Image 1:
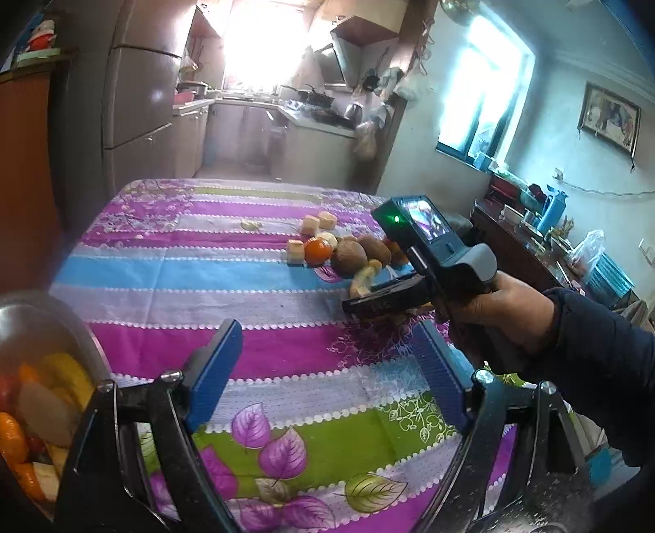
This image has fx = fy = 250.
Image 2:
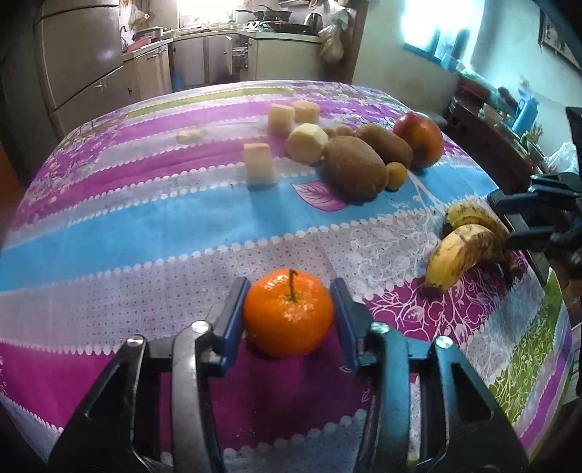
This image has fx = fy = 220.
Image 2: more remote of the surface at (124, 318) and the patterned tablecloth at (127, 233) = the patterned tablecloth at (127, 233)
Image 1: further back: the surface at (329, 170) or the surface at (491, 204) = the surface at (329, 170)
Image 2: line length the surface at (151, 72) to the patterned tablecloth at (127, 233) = 1.77 m
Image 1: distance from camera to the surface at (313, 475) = 0.15 m
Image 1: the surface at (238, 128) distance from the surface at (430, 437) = 3.12 m
